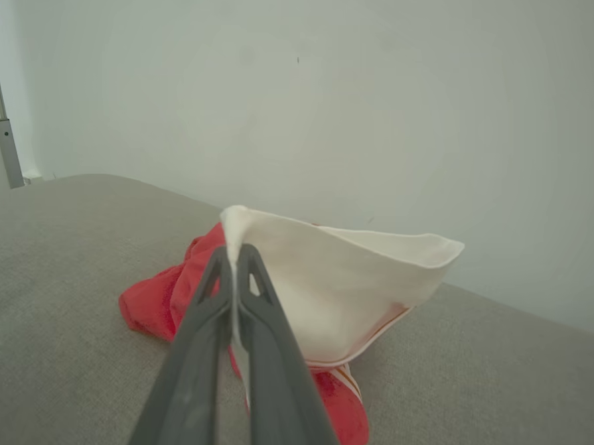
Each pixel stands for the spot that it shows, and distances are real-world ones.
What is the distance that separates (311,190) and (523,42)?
35.9cm

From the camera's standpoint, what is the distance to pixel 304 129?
2.013 ft

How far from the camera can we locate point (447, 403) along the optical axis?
0.25 metres

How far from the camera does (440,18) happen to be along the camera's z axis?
49.6 cm

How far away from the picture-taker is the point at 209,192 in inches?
29.32

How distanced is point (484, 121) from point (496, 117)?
14mm

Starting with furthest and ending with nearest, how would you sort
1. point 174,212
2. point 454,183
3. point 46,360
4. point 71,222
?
point 454,183 > point 174,212 > point 71,222 > point 46,360

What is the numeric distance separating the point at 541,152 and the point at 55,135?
47.32 inches

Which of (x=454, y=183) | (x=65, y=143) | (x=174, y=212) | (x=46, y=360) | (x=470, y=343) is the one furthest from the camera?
(x=65, y=143)

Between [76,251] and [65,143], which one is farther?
[65,143]

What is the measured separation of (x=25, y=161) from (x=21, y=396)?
118.0 cm

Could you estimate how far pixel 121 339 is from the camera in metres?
0.24

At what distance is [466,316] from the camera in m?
0.36

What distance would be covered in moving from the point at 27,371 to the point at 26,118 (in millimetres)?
1155

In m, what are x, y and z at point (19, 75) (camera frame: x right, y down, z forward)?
(-0.890, -0.482, 0.939)

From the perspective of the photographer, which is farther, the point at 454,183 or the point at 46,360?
the point at 454,183

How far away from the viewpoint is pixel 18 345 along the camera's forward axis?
22.3 cm

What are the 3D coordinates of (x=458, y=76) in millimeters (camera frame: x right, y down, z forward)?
(226, -206, 505)

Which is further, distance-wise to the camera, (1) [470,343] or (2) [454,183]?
(2) [454,183]

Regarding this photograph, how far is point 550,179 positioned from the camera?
49.3 cm

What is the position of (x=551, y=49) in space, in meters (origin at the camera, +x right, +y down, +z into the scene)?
(0.321, -0.219, 0.458)

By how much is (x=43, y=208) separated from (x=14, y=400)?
340 mm

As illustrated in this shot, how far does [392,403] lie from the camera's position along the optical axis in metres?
0.24
